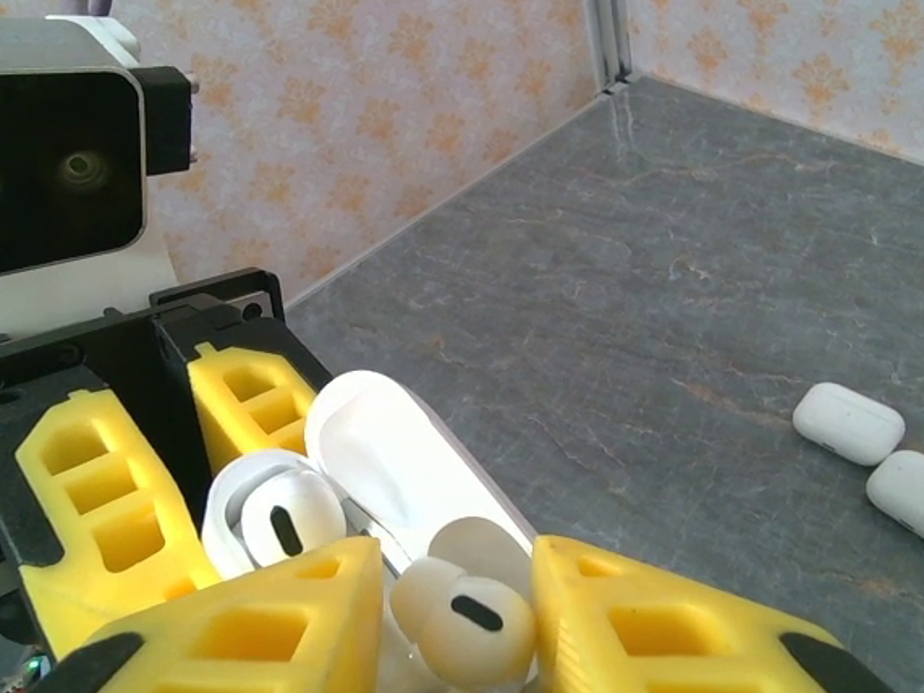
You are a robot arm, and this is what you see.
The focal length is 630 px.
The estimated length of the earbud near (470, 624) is 2 cm.
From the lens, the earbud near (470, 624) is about 8 cm away.
